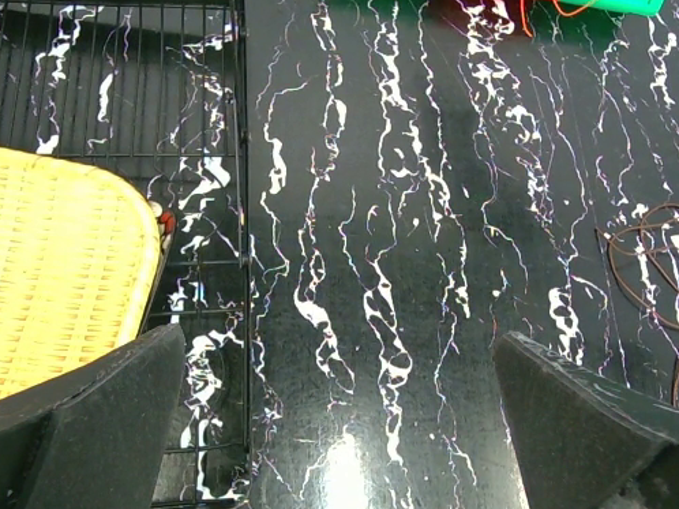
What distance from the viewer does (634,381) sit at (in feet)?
1.451

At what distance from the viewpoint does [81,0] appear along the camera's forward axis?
0.455 metres

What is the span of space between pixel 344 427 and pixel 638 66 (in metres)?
0.514

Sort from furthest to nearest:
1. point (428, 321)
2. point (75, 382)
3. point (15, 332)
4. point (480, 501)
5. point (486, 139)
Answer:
point (486, 139), point (428, 321), point (480, 501), point (15, 332), point (75, 382)

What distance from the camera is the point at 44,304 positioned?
323 millimetres

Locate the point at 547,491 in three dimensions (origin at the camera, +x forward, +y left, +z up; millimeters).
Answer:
(110, -44, -51)

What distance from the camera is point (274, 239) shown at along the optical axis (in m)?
0.424

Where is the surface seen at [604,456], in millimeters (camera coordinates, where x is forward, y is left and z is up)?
(87, -45, -34)

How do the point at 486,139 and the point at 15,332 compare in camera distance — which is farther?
the point at 486,139

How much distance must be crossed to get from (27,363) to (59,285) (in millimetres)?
49

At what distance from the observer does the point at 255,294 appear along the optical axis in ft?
1.329

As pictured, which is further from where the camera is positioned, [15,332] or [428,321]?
[428,321]

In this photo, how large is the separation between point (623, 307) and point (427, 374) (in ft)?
0.658

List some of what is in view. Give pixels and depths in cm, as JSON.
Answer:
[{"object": "yellow woven mat", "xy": [19, 269], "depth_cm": 32.9}]

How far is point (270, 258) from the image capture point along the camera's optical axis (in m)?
0.418

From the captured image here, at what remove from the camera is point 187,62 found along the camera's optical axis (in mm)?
469

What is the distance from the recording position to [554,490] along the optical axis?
0.348 feet

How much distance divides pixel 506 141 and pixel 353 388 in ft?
0.924
